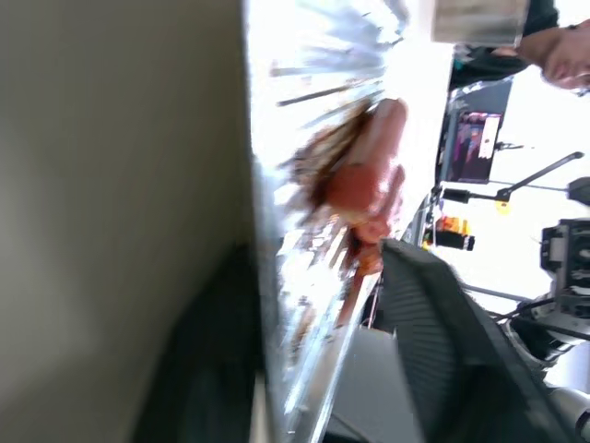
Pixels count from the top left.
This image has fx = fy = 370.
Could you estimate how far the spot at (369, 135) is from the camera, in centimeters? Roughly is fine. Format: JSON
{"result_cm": 14}
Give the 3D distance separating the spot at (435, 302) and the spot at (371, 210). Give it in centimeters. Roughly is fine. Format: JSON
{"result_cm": 5}
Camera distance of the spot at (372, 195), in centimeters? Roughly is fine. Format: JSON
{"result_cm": 12}
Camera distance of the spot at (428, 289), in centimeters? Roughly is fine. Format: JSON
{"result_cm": 7}
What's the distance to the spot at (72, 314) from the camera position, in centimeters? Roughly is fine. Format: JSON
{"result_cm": 6}
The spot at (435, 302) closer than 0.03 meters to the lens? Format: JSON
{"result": false}
